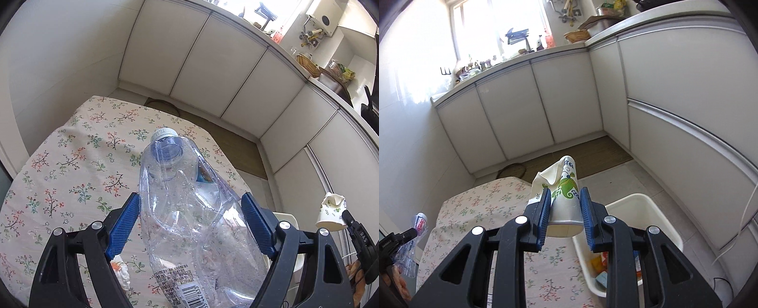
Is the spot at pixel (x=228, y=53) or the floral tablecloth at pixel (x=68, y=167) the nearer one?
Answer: Comparing the spot at pixel (x=228, y=53) and the floral tablecloth at pixel (x=68, y=167), the smaller distance from the camera belongs to the floral tablecloth at pixel (x=68, y=167).
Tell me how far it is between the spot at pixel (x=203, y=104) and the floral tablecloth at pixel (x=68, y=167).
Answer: The distance of the spot at pixel (x=203, y=104) from the floral tablecloth at pixel (x=68, y=167) is about 36.9 inches.
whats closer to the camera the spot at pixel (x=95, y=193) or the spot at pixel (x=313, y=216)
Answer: Checking the spot at pixel (x=95, y=193) against the spot at pixel (x=313, y=216), the one with less depth is the spot at pixel (x=95, y=193).
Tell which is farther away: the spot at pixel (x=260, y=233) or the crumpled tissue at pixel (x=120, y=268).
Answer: Comparing how far the spot at pixel (x=260, y=233) and the crumpled tissue at pixel (x=120, y=268) are from the camera, the farther is the crumpled tissue at pixel (x=120, y=268).
